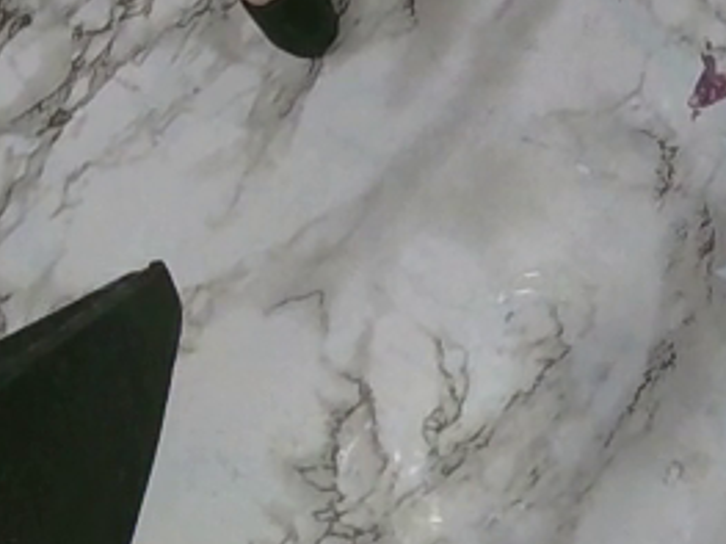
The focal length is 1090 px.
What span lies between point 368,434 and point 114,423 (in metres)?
0.167

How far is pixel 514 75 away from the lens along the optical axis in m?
0.285

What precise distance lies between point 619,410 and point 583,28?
100mm

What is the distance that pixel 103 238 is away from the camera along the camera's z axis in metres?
0.328

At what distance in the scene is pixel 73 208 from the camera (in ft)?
1.089

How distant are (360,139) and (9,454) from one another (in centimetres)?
20.0

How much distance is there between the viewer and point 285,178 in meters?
0.308

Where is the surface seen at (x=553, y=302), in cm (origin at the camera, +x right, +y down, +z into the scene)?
(5.0, 0.8, 28.0)

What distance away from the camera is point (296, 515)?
304mm

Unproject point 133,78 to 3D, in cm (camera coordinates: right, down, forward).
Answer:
(-6.6, -5.7, 32.7)

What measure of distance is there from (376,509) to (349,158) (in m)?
0.094

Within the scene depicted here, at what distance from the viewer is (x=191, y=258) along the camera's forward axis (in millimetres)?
318

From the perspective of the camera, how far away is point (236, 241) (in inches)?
12.33

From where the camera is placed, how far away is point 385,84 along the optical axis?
0.299 m

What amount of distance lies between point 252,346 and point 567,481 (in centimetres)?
9.4

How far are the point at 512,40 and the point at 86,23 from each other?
0.428 feet

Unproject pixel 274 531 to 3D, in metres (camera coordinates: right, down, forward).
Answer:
(-0.022, 0.069, 0.306)

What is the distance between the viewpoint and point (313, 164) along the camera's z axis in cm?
30.5
